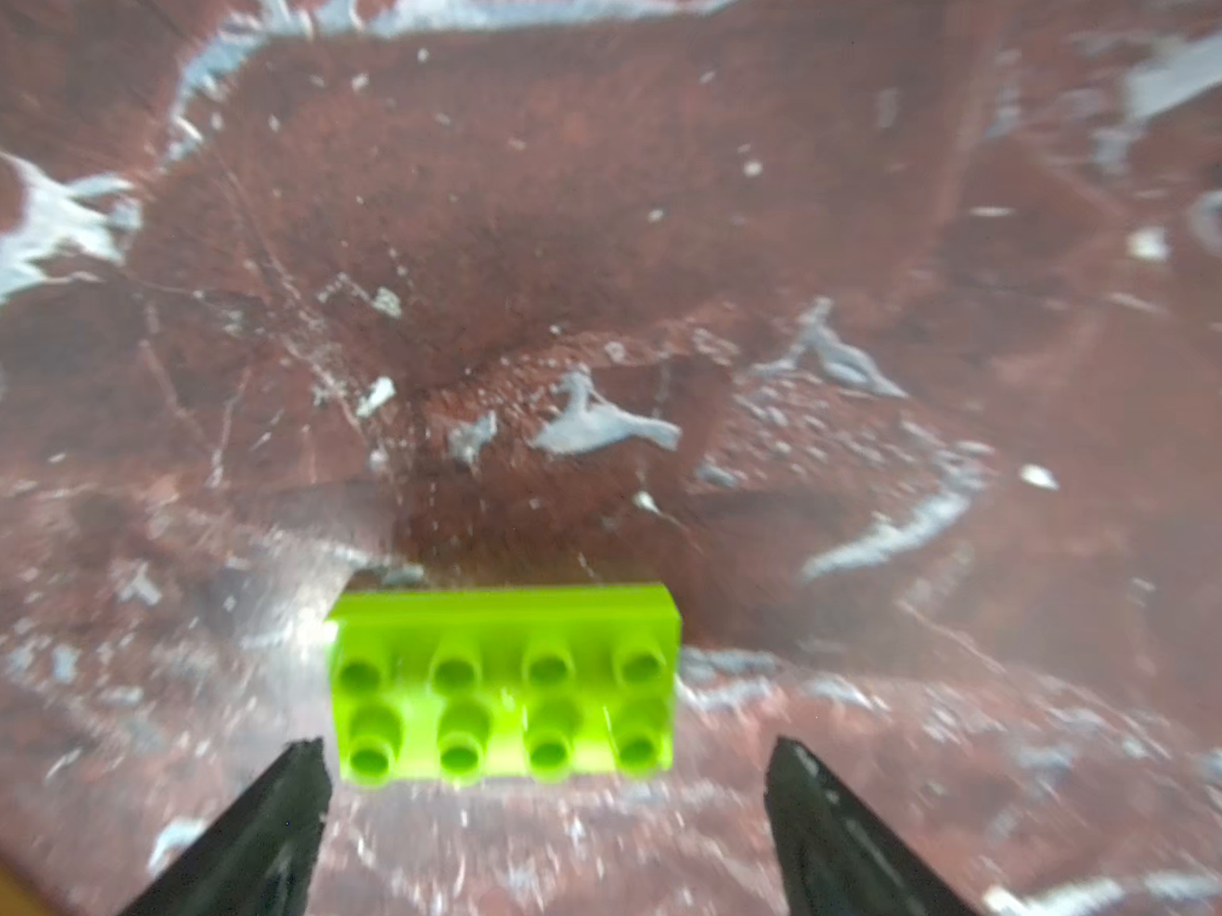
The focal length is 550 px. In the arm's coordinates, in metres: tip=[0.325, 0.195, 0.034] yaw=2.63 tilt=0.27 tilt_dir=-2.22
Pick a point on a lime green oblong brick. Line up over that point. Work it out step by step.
Lime green oblong brick: at (503, 682)
Where the gripper would land: (547, 762)
Error right in the picture ≈ -0.007 m
Error up in the picture ≈ 0.013 m
Picture right, in the arm's axes = (cos(yaw), sin(yaw)) = (cos(2.63), sin(2.63)) = (-0.872, 0.490)
Picture up, in the arm's axes = (-sin(yaw), cos(yaw)) = (-0.490, -0.872)
Move = error right * picture right + error up * picture up = -0.007 * (-0.872, 0.490) + 0.013 * (-0.490, -0.872) = (0.000, -0.015) m
Target = tip + move = (0.325, 0.195) + (0.000, -0.015) = (0.325, 0.180) m
Length of the move = sqrt(0.000^2 + (-0.015)^2) = 0.015 m
Already lined up (within 0.02 m)? 0.015 < 0.02, so yes
